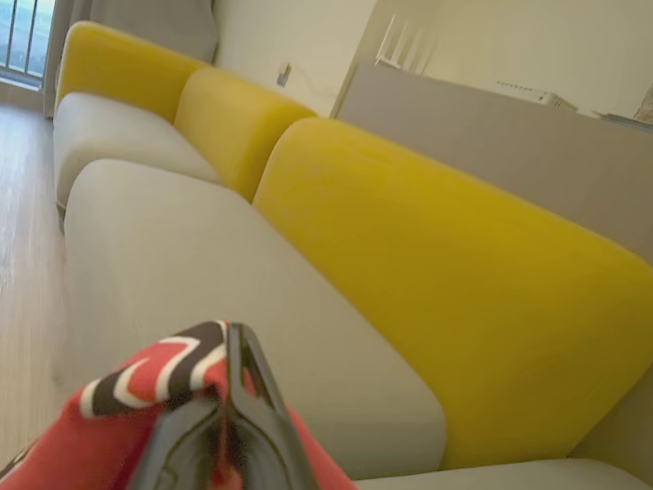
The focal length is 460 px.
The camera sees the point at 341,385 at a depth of 73.0 cm.
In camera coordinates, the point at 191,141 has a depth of 218.9 cm.
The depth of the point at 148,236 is 92.0 cm.
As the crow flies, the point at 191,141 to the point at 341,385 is 175.8 cm.
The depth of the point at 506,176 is 128.0 cm.
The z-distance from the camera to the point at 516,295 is 85.8 cm.
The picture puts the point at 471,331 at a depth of 90.1 cm.
